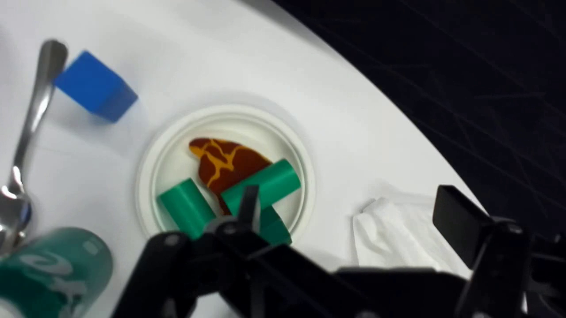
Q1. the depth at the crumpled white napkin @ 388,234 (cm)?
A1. Depth: 32.9 centimeters.

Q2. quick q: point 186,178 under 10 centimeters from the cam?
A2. No

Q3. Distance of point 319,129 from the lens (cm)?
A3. It's 31.6 centimeters away.

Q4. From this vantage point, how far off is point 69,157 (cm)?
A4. Somewhere near 25.3 centimeters.

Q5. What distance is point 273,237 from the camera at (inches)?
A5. 9.8 inches.

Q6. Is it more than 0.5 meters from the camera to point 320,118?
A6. No

